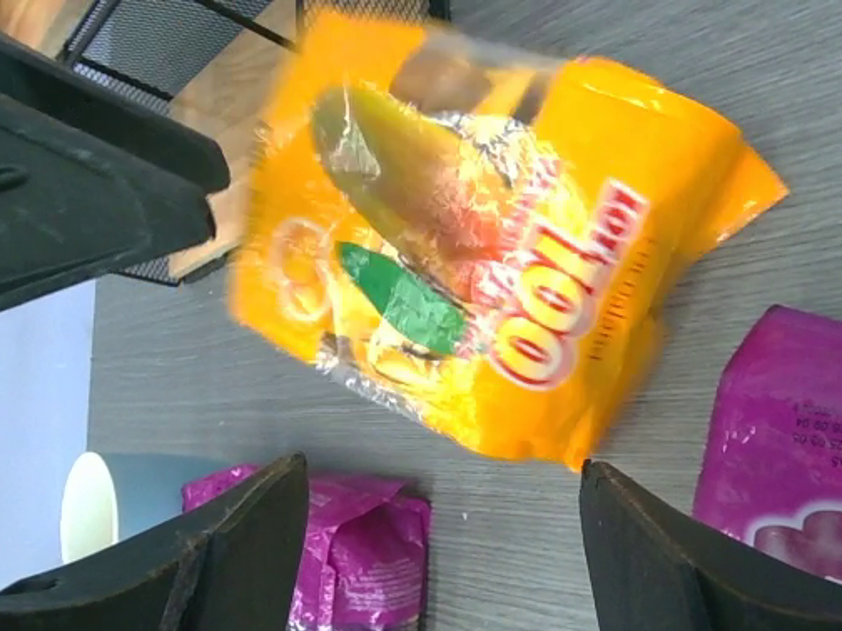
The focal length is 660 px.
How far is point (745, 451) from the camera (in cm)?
18.3
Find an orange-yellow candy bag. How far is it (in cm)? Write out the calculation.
Pixel: (480, 216)
Edges: (267, 109), (656, 315)
Apparent size = √((656 − 267)² + (315 − 109)²) = 440 px
Physical size ≈ 15.0 cm
Depth = focal length × physical size ÷ apparent size = 660 × 15.0 ÷ 440 = 22.5 cm
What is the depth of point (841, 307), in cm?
21.0
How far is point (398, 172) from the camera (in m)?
0.21
